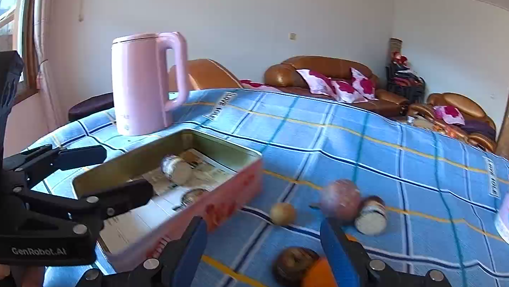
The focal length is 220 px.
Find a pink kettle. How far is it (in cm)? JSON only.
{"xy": [144, 106], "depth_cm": 39.5}
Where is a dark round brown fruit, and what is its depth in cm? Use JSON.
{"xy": [292, 264], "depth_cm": 15.7}
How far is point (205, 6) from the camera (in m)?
1.828
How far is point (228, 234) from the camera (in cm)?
20.6
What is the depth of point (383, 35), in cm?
318.4
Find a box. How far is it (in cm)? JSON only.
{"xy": [219, 203], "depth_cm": 20.6}
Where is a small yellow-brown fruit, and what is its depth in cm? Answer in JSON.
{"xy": [282, 213], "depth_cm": 21.4}
